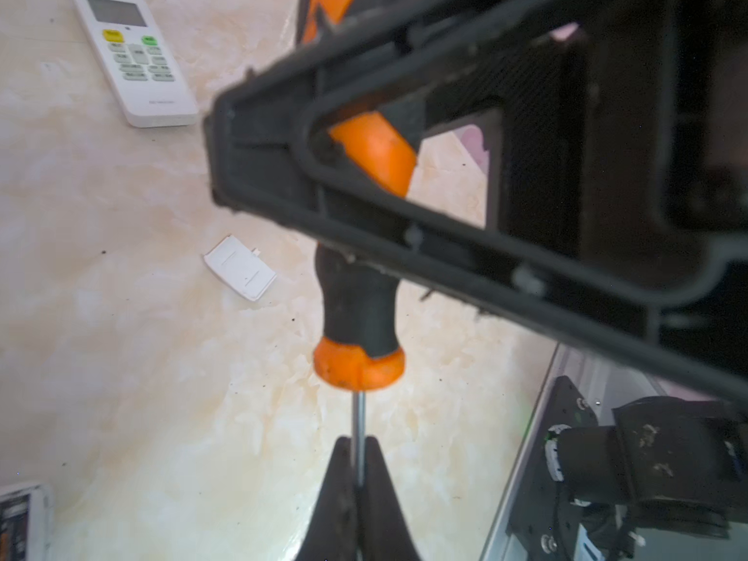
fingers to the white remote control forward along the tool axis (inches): 10.3
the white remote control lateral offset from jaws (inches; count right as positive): -7.2
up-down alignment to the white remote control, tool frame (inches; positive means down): -5.0
